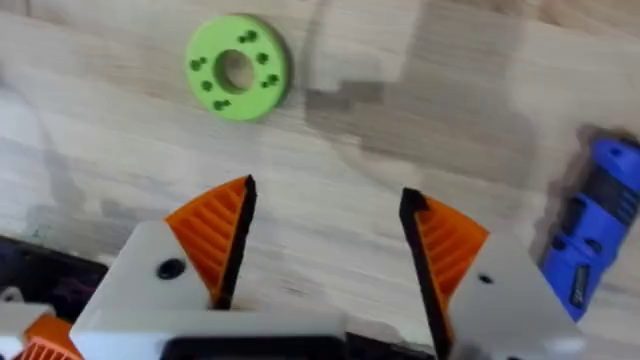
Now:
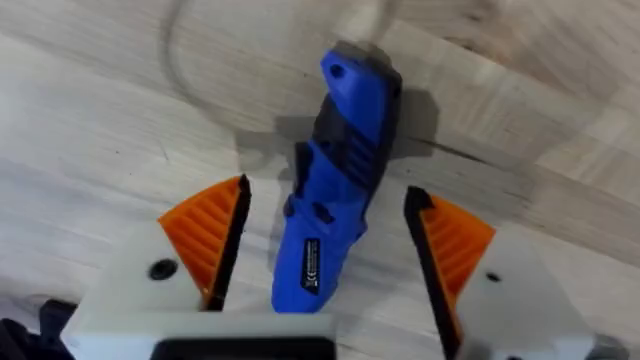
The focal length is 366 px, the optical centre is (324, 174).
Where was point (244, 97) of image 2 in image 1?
[520, 170]
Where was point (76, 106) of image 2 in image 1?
[398, 186]
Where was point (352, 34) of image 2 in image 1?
[608, 123]
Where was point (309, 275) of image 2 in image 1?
[577, 293]
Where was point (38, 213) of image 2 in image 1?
[347, 259]
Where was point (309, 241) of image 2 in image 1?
[580, 267]
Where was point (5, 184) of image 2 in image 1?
[331, 240]
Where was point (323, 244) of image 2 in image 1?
[592, 269]
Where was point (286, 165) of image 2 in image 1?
[542, 213]
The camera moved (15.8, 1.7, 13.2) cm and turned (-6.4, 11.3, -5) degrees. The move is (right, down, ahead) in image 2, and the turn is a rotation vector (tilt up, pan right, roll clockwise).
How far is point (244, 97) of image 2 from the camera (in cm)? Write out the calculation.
In image 1: (520, 170)
Lens distortion: small
Without the rotation = (520, 170) rotated by (6.4, -11.3, 5) degrees = (437, 144)
Disparity in x = 437 - 244 = 193 px
Pixels from centre = 437 - 324 = 113 px
Depth = (focal length * move right - pixels from centre * move ahead) / disparity = (366 * 15.8 - 113 * 13.2) / 193 = (5782.8 - 1491.6) / 193 = 4291.2 / 193 = 22.2 cm
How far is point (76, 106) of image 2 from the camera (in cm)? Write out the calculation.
In image 1: (398, 186)
Lens distortion: small
Without the rotation = (398, 186) rotated by (6.4, -11.3, 5) degrees = (325, 148)
Disparity in x = 325 - 76 = 249 px
Pixels from centre = 325 - 324 = 1 px
Depth = (focal length * move right - pixels from centre * move ahead) / disparity = (366 * 15.8 - 1 * 13.2) / 249 = (5782.8 - 13.2) / 249 = 5769.6 / 249 = 23.2 cm
